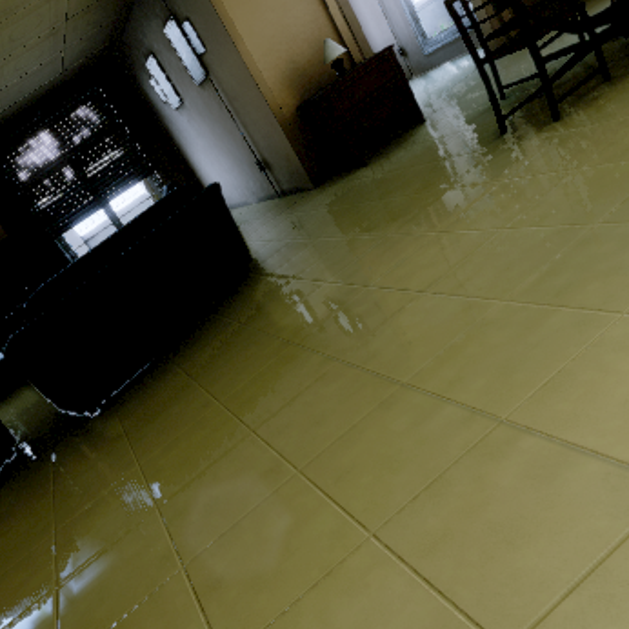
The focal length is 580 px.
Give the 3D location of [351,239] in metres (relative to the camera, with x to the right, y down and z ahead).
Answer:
(0.24, -0.49, 4.13)

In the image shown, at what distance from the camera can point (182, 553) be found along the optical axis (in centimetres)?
188

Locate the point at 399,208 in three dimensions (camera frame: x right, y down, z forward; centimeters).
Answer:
(56, -69, 414)

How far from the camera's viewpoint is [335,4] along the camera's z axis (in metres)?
6.55

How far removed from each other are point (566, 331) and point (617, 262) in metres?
0.38

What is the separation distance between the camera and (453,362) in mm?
2053

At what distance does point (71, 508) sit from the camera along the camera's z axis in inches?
107

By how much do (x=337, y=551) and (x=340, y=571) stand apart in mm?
76

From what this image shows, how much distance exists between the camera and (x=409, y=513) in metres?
1.51

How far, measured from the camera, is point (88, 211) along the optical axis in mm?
9300

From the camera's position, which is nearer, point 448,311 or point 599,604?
point 599,604

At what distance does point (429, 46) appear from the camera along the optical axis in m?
9.86

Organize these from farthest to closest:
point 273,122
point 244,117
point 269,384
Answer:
point 244,117, point 273,122, point 269,384

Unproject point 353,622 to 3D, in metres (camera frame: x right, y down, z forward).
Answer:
(0.09, 0.72, 1.28)

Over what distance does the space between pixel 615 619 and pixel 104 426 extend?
3.16 m

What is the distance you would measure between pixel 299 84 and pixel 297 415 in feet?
16.5

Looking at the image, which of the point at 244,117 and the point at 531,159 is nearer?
the point at 531,159

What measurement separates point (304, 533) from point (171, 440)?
4.31 ft

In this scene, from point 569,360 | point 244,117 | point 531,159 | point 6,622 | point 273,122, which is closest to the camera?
point 569,360

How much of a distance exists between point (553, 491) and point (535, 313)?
844mm

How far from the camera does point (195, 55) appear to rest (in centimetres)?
698

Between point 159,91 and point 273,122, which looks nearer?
point 273,122

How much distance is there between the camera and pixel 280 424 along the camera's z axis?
2.32 m
